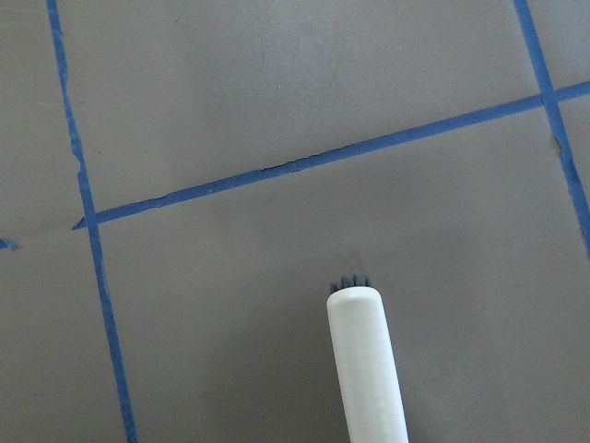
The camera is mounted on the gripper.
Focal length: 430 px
Say the depth of the point at (x=328, y=193). [cm] Tell me briefly. Roughly 36cm from the viewpoint.
Say the depth of the point at (x=485, y=141). [cm] Tell me briefly. Roughly 35cm from the viewpoint.
Say the depth of the point at (x=359, y=384). [cm] Tell me briefly. Roughly 29cm from the viewpoint.
